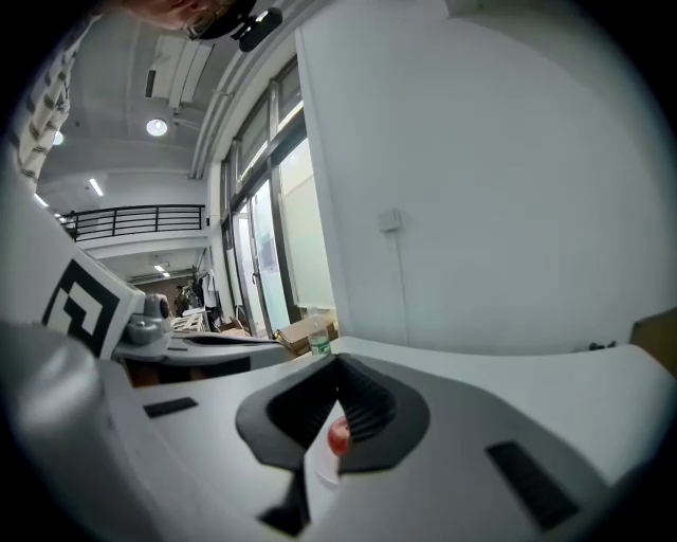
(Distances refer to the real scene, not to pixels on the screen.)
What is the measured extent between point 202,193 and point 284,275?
4581 mm

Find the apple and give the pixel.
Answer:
[339, 434]

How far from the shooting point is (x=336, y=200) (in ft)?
2.570

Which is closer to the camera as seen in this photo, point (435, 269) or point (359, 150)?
point (435, 269)

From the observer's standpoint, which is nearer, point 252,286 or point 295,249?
point 295,249

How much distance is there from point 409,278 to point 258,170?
221.8 cm

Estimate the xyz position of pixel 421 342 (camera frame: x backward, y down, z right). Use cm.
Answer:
(-59.0, 29.0, 33.7)

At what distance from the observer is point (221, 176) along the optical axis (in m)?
3.135

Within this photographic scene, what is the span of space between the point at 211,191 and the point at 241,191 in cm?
191.6

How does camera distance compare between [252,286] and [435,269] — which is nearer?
[435,269]

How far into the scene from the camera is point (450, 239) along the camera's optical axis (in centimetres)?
49.4

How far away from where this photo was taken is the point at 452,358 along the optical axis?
1.316ft

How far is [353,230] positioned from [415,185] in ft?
1.088

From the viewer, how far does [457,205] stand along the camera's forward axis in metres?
0.460

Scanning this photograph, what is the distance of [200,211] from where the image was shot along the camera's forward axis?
3526 millimetres

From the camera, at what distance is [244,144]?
2413 mm

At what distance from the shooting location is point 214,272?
9.758 feet

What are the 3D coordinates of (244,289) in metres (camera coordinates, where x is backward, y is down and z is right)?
(-2.566, 0.302, -1.682)
